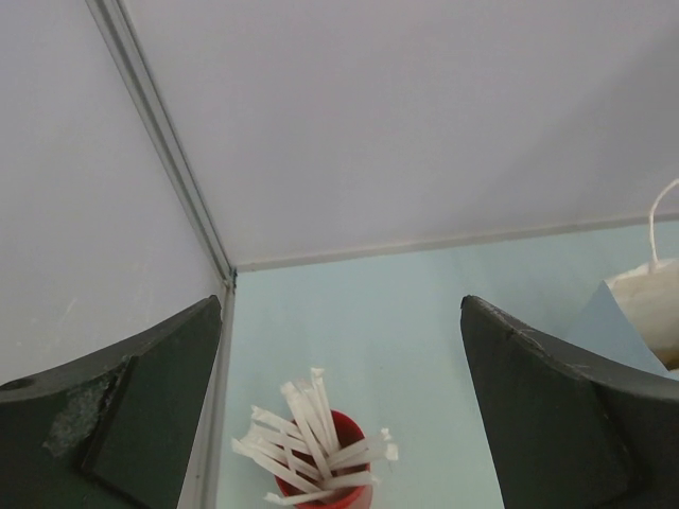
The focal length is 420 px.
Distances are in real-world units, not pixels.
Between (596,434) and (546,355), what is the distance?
22 millimetres

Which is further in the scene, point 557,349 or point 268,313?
point 268,313

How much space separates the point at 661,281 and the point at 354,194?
467 millimetres

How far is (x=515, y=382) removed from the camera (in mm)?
103

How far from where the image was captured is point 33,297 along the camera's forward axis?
33.8cm

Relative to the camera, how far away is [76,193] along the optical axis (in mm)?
411

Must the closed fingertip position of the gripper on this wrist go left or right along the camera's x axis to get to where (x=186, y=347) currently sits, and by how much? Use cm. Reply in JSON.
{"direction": "left", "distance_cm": 4.3}

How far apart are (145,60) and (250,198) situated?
0.872 ft

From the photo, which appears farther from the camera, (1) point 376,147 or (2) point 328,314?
(2) point 328,314

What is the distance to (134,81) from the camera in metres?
0.547

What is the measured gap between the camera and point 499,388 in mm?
113

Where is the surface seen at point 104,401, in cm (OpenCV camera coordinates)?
(-4.5, 2.7, 7.8)

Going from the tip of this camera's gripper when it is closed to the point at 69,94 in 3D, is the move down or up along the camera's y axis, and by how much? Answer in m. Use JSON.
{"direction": "up", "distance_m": 0.184}

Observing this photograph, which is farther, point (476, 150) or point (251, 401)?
point (476, 150)

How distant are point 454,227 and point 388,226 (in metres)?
0.138

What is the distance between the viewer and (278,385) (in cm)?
67.1

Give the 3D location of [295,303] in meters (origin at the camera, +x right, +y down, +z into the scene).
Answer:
(-0.089, 0.086, 0.776)

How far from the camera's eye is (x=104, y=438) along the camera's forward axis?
0.254 feet

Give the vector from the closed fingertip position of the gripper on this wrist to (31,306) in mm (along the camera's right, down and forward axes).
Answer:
(-253, 23, 186)

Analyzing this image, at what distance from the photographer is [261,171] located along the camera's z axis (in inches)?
27.45

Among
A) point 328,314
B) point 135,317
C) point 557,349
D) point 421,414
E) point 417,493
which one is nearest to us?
point 557,349

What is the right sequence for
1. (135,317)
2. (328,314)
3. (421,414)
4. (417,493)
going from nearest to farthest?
(135,317), (417,493), (421,414), (328,314)

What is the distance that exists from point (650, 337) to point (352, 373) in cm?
43.4

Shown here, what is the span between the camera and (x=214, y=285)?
811mm

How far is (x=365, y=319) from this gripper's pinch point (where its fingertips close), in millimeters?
601

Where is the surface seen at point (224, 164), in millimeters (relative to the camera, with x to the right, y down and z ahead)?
(-196, -153, 682)

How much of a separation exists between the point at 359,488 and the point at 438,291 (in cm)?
41.9
